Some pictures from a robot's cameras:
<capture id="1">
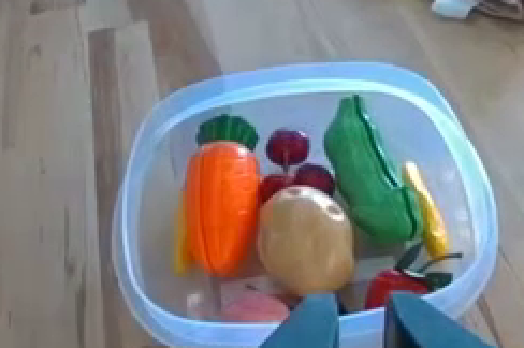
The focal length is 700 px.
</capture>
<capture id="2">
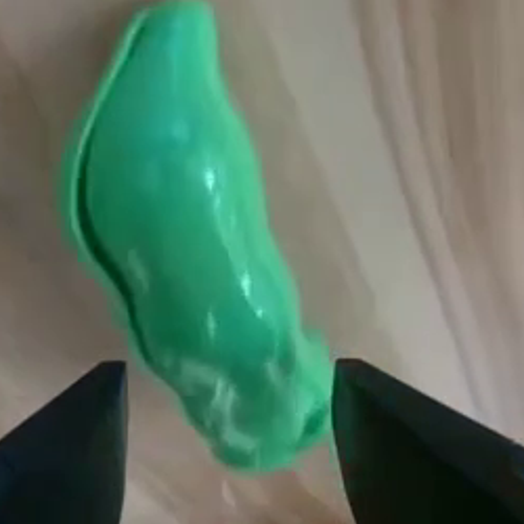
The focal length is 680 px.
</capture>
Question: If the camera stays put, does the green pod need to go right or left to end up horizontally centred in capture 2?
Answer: Right

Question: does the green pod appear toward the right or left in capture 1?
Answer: Right

